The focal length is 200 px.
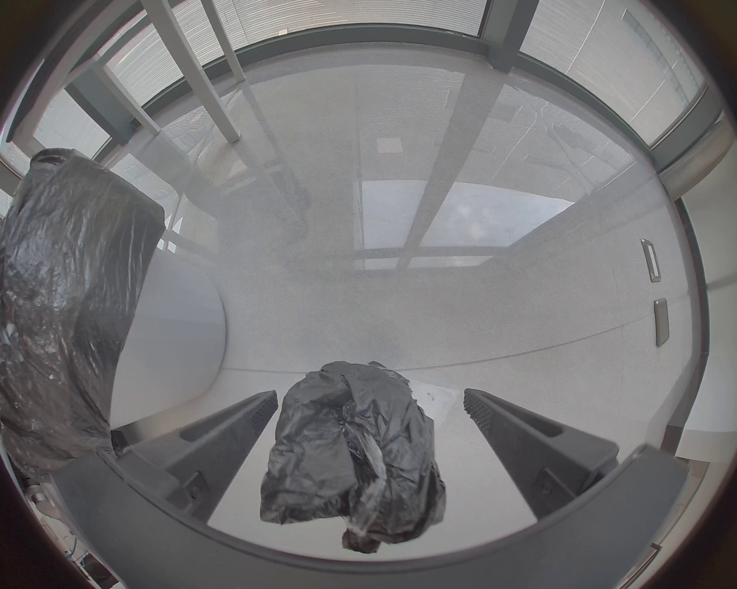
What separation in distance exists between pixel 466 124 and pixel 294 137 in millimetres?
277

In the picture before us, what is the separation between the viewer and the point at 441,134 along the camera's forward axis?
9.69 inches

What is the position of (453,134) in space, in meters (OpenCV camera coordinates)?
(0.134, -0.254, 0.242)

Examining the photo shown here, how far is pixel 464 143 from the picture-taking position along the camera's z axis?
244 mm

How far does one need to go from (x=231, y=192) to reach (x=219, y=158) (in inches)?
4.07

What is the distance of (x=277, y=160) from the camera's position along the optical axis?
0.774 ft

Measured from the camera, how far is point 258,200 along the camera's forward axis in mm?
230

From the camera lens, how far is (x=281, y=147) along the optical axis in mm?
241

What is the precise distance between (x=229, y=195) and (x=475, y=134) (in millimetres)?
393

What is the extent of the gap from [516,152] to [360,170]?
266 millimetres

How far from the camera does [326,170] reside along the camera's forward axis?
0.237 metres

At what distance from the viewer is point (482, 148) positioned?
241 millimetres

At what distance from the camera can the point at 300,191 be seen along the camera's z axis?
232mm

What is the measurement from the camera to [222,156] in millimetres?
247

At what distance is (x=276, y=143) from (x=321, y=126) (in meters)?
0.076

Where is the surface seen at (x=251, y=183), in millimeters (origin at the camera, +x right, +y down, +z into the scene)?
(-165, -159, 232)

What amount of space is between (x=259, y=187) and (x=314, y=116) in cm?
16.3

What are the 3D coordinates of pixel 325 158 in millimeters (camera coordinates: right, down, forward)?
(-59, -190, 237)
